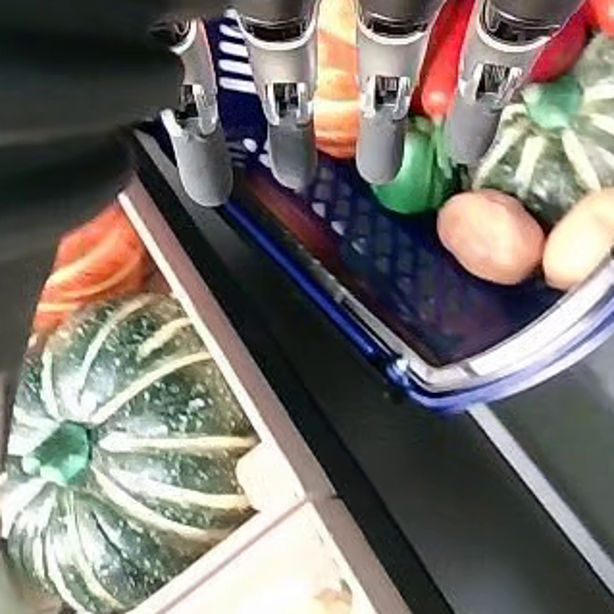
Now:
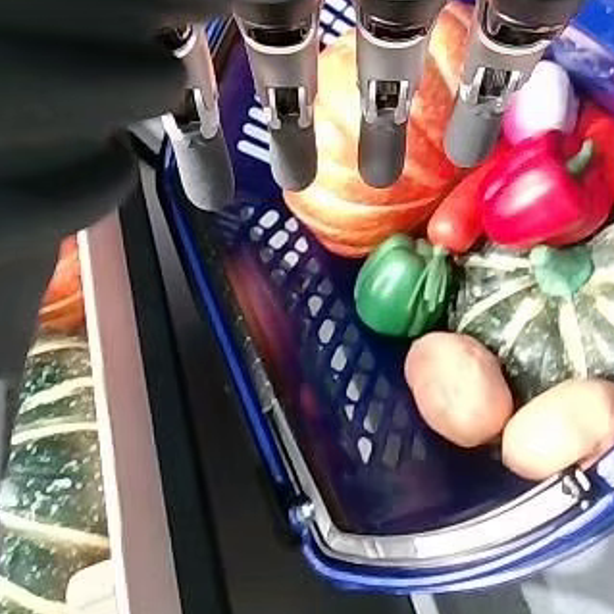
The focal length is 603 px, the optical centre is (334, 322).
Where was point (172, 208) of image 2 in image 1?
hidden
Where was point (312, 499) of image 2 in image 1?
[403, 354]
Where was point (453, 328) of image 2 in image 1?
[469, 188]
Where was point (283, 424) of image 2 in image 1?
[357, 304]
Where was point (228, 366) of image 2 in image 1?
[289, 275]
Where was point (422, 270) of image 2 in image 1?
[429, 144]
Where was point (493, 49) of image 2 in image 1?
on the gripper
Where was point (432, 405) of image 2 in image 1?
[474, 257]
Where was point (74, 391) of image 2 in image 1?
[174, 332]
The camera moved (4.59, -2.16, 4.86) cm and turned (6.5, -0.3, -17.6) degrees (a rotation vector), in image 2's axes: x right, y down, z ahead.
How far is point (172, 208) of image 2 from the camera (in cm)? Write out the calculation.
In image 1: hidden, so can't triangulate
Depth ≈ 49.1 cm
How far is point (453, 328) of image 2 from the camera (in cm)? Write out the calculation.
In image 1: (469, 188)
Lens distortion: small
Corrected for the turn = (469, 188) rotated by (-6.5, 0.3, 17.6) degrees = (494, 304)
Disparity in x = 494 - 453 = 41 px
Pixels from centre = 494 - 334 = 160 px
Depth = (focal length * move right - pixels from centre * move ahead) / disparity = (603 * 4.59 - 160 * 4.86) / 41 = (2767.77 - 777.6) / 41 = 1990.17 / 41 = 48.5 cm
